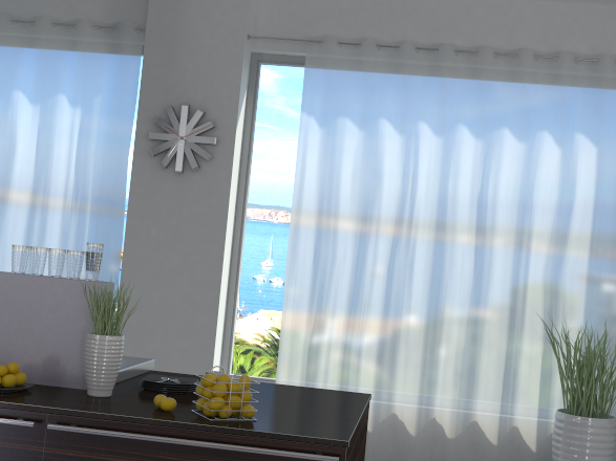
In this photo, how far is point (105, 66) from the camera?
7.04 metres

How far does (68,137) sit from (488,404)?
11.9ft

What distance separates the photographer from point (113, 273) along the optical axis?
22.7 feet

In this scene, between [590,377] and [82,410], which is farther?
[590,377]

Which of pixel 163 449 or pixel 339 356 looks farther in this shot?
pixel 339 356

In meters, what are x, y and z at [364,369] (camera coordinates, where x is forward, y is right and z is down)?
(6.66, 0.41, 1.00)

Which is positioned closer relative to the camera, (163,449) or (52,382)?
(163,449)

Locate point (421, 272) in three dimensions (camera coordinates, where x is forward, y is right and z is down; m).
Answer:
(6.60, 0.81, 0.30)

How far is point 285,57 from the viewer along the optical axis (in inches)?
276

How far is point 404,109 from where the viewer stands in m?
6.66

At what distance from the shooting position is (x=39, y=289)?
12.8 ft

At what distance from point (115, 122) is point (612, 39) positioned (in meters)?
3.66

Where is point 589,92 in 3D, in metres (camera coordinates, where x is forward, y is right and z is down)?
(6.55, 2.00, -0.98)

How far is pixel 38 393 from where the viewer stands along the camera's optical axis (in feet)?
12.0

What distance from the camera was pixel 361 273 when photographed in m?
6.70

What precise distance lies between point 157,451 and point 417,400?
3.50 metres

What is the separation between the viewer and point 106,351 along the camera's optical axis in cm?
368

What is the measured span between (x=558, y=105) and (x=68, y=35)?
3673 mm

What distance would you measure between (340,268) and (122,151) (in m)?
1.84

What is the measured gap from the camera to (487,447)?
6491mm

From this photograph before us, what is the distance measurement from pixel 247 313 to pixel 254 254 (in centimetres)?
45

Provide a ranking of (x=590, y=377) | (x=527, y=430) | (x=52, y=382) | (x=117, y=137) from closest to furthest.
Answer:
(x=52, y=382) → (x=590, y=377) → (x=527, y=430) → (x=117, y=137)

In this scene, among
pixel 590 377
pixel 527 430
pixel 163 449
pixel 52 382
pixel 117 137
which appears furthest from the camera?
pixel 117 137
